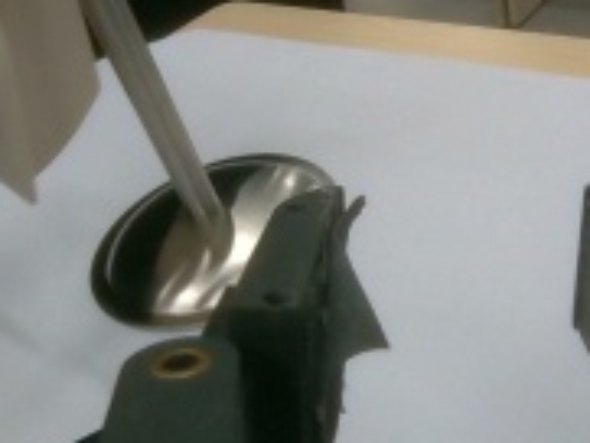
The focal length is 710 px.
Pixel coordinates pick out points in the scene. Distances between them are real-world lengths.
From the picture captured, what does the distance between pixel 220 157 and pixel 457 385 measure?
247mm

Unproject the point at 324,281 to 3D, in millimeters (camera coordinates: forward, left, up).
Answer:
(86, -4, -7)

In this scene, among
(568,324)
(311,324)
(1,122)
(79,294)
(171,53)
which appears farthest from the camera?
(171,53)

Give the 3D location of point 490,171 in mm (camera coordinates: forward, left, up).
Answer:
(393, -112, 29)

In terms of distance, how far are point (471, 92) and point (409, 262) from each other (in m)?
0.160

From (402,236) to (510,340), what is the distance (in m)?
0.091

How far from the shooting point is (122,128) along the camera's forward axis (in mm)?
546

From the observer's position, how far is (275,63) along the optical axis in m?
0.570

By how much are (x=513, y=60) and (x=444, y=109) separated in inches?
4.09

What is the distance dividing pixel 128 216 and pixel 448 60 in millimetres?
246

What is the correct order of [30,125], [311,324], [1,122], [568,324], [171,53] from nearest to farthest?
[311,324], [568,324], [1,122], [30,125], [171,53]

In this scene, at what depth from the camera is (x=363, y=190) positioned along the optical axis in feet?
1.349

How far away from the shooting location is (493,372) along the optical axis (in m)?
0.293

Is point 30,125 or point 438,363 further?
point 30,125

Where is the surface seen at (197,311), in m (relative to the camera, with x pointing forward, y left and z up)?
(0.370, 0.048, -0.045)

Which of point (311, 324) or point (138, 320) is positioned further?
point (138, 320)

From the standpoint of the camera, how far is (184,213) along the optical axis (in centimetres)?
41.9

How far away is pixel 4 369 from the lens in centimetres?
38.3

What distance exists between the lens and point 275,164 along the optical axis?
1.444 feet

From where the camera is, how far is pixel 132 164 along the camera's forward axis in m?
0.504

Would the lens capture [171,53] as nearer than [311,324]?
No

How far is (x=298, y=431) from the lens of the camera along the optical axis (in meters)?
0.077

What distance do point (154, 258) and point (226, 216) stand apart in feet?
0.146
